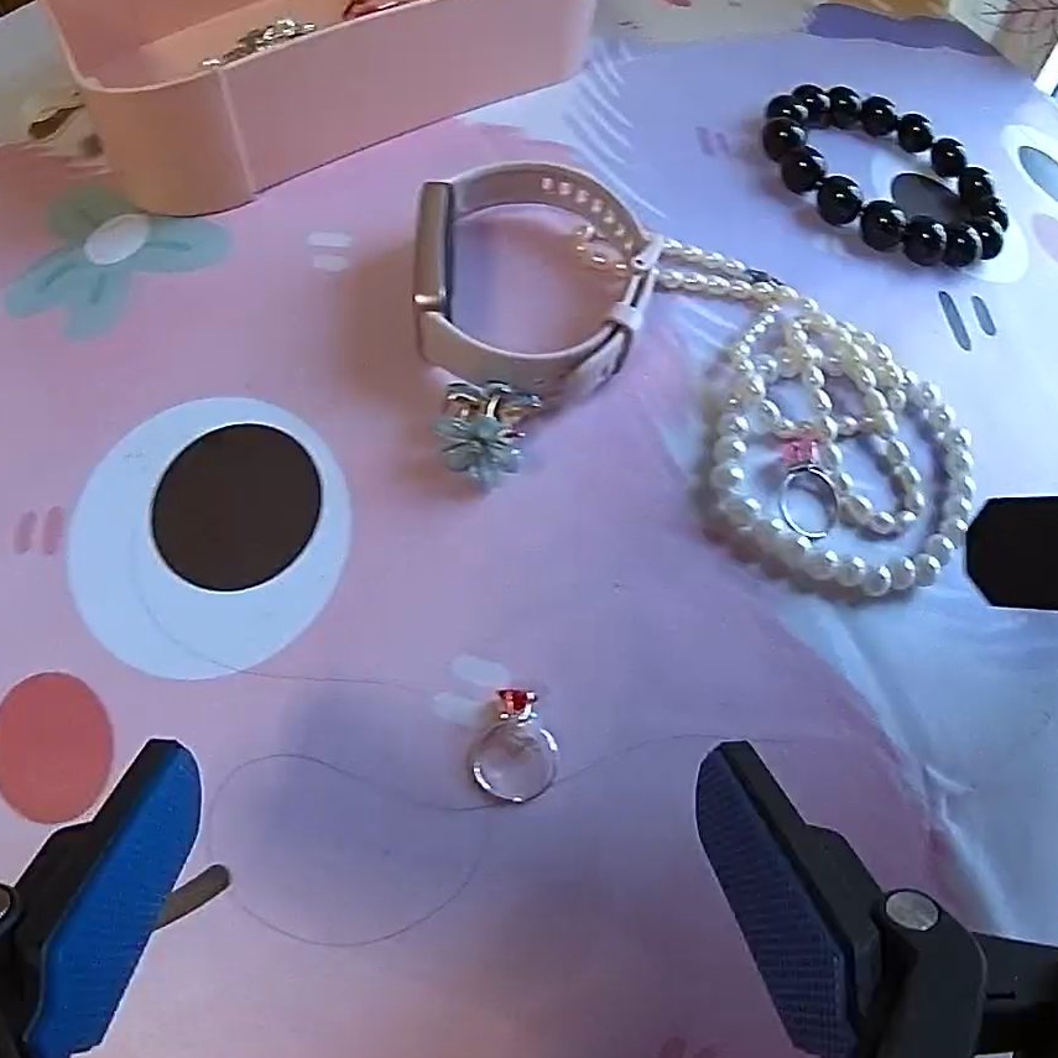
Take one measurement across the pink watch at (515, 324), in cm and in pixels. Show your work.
Actual size: about 4.9 cm
Edges: (416, 324), (640, 324)
Size in pixels = 640 - 416 = 224 px
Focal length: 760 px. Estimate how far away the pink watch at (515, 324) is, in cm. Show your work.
Depth = focal length * actual size / size in pixels = 760 * 4.9 / 224 = 16.6 cm
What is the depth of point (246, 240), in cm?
19.9
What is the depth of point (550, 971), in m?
0.132
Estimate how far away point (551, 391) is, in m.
0.165
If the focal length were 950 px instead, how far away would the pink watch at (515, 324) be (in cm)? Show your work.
Depth = focal length * actual size / size in pixels = 950 * 4.9 / 224 = 20.8 cm
